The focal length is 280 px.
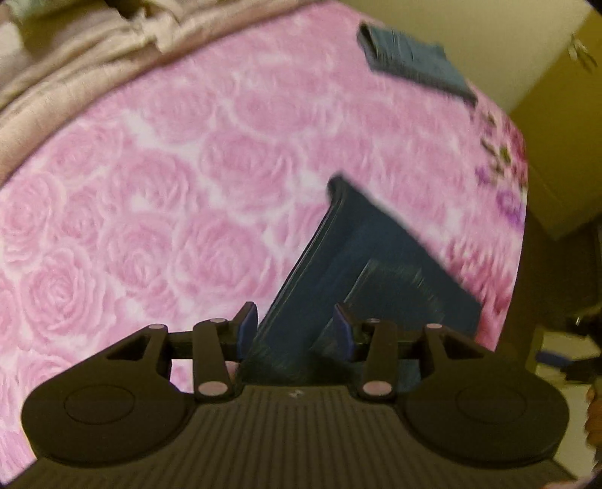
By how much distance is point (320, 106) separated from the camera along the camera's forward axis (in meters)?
0.433

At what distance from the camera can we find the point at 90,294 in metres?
0.246

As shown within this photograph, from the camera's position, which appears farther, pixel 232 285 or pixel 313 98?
pixel 313 98

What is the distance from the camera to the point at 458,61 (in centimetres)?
118.2

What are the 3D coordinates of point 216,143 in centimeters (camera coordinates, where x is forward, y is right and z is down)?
(35.9, -10.8, -13.3)

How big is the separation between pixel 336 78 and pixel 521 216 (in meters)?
0.477

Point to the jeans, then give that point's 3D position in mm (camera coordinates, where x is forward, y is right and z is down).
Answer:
(361,271), at (289, 69, 33)

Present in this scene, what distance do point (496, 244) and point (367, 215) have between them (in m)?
0.273

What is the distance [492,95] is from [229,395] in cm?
185.0

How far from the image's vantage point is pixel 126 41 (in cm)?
31.6

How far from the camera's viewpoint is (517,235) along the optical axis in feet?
1.364

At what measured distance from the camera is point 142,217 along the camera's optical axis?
0.296 m

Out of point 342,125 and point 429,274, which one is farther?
point 342,125

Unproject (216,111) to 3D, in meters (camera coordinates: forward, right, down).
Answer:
(0.384, -0.120, -0.196)

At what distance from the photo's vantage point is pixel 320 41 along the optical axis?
0.550 metres

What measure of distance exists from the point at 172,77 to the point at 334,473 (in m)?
0.538

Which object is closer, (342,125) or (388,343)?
(388,343)

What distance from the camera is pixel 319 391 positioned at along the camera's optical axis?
0.197ft
